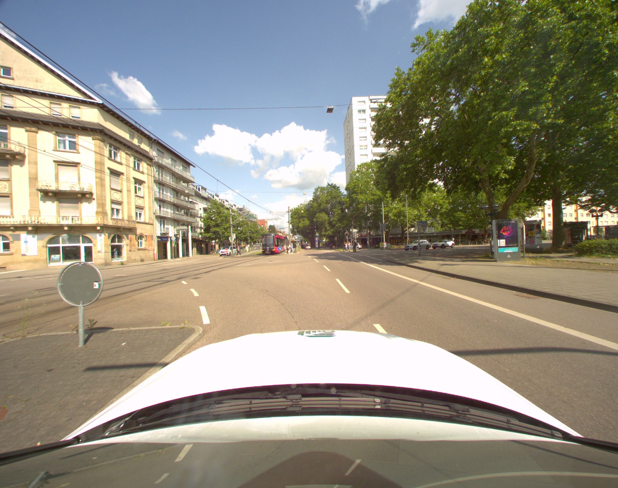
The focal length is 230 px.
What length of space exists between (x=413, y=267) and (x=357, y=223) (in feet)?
131

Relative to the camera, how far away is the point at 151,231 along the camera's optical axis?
3469 centimetres

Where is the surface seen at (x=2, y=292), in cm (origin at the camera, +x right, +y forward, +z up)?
(-1334, 992, -210)

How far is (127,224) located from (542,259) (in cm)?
4064

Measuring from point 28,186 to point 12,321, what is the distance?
3030 cm

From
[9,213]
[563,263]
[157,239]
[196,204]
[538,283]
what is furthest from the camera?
[196,204]

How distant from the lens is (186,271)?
621 inches

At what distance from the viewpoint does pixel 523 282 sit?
7779mm

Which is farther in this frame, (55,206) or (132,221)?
(132,221)

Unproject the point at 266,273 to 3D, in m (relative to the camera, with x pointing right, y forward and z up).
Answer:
(-2.65, 12.98, -1.69)

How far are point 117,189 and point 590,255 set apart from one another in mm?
44214

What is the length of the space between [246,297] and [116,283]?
28.1ft

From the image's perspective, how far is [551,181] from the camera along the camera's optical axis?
21.5 m

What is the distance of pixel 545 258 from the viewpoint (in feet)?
44.9

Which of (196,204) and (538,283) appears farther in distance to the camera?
(196,204)

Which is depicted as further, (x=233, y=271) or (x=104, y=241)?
(x=104, y=241)

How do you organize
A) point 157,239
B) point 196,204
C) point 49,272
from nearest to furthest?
point 49,272 < point 157,239 < point 196,204

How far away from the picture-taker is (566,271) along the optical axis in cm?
910

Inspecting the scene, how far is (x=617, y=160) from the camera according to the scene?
11.6 meters

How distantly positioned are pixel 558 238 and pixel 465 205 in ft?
130

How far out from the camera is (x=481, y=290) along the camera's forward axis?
7333 mm

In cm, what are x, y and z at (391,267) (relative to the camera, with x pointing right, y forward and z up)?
(491, 1446, -155)

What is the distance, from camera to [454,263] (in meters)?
13.9
